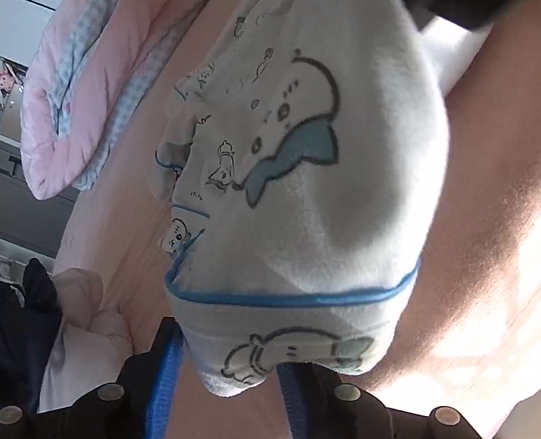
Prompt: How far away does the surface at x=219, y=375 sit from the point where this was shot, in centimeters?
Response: 9.0 cm

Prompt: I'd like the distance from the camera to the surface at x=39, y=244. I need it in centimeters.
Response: 253.3 cm

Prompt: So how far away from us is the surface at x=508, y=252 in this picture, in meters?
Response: 0.084 m

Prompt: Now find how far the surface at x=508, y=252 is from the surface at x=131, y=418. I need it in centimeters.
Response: 11.3 cm

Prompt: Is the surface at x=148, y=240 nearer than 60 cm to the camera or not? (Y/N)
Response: Y

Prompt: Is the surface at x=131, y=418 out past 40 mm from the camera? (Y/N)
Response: Y

